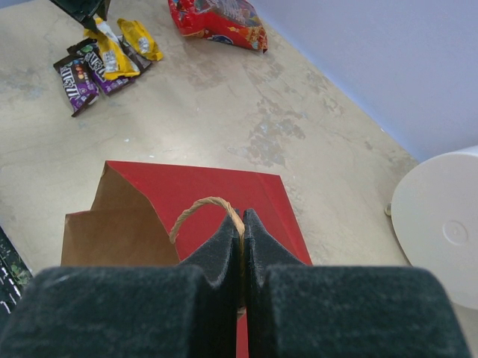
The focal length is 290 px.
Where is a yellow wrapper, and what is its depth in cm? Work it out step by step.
Pixel: (137, 35)
Edges: (124, 19), (155, 60)
Apparent size = √((155 − 124)² + (60 − 19)²) = 51 px
Real size ≈ 11.0 cm
Depth = focal length × real size / apparent size = 290 × 11.0 / 51 = 62.5 cm
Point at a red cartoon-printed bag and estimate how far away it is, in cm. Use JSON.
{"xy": [228, 22], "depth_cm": 60.9}
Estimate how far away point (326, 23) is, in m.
0.658
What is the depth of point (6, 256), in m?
0.411
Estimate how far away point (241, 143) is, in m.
0.573
